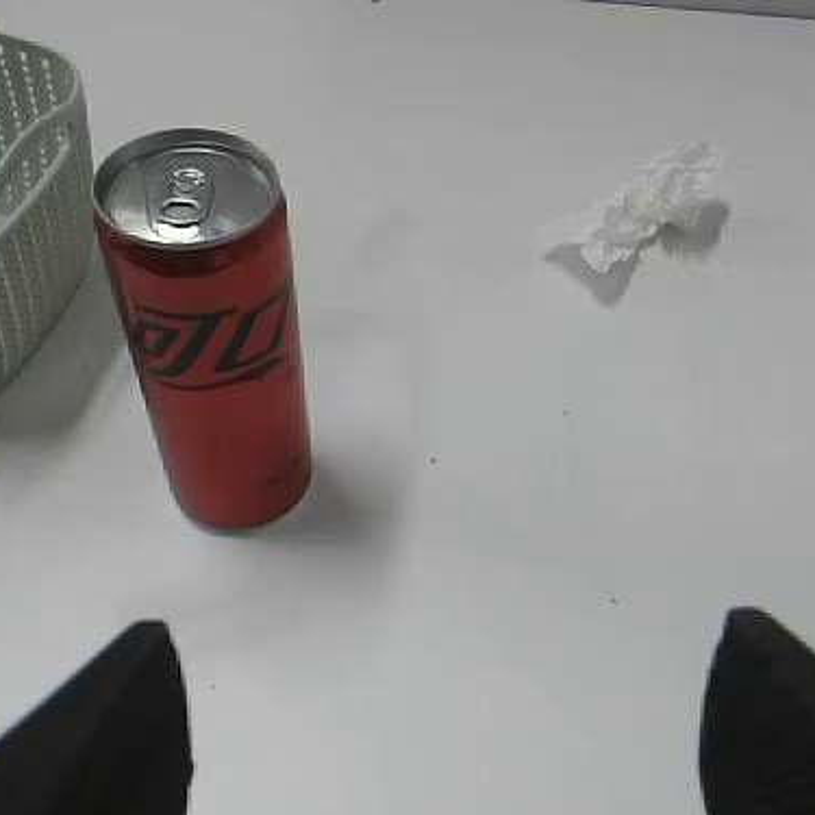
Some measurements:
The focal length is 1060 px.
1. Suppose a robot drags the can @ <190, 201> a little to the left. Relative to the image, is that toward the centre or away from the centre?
Away from the centre.
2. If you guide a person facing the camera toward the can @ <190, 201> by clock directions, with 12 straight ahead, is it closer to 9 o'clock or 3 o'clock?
3 o'clock.
